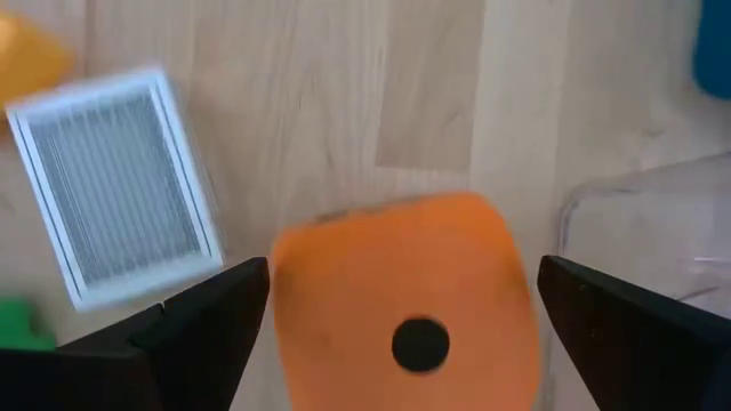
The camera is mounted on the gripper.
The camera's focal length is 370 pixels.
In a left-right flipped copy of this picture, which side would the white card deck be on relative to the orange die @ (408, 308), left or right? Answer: Right.
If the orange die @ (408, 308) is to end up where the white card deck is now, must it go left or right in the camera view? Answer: Left.
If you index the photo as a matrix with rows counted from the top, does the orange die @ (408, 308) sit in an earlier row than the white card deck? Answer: No.
